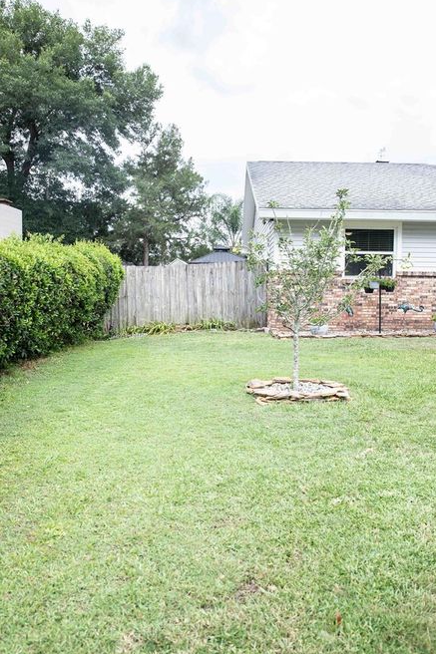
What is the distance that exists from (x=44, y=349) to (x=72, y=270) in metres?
1.47

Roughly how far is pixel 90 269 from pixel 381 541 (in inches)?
293

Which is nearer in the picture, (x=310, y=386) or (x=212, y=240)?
(x=310, y=386)

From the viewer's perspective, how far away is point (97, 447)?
358cm

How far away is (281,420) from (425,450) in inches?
47.5

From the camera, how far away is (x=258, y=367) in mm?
6621

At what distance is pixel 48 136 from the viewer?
21941 millimetres

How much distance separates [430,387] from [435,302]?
20.5 feet

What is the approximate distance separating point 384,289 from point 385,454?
26.1 feet

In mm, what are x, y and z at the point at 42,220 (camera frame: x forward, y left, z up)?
(23041, 8412, 5090)

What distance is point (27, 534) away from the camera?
7.88 feet

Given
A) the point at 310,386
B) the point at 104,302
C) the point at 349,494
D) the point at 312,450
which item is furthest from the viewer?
the point at 104,302

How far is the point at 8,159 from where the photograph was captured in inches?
916

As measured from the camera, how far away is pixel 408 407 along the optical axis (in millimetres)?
4507

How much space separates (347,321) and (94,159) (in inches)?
672

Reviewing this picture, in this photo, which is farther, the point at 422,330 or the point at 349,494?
the point at 422,330

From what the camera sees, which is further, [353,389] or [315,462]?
[353,389]

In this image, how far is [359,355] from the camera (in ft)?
24.6

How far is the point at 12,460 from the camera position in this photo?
3.34m

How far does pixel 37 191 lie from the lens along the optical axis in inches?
932

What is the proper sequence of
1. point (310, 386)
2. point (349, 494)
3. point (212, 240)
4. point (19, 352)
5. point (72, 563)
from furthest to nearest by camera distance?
1. point (212, 240)
2. point (19, 352)
3. point (310, 386)
4. point (349, 494)
5. point (72, 563)

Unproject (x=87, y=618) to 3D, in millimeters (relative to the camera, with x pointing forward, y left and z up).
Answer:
(1813, 495, -1106)

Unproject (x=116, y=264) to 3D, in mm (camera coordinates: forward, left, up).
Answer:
(10747, 2277, 1395)
